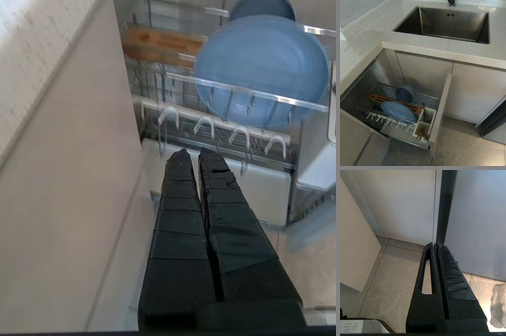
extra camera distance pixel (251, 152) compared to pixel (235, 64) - 18.2 centimeters
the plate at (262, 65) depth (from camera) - 42.3 centimeters
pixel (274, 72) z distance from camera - 42.6 centimeters
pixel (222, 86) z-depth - 45.1 centimeters
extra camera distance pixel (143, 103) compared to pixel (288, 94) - 9.3 centimeters
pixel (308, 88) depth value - 42.8 centimeters
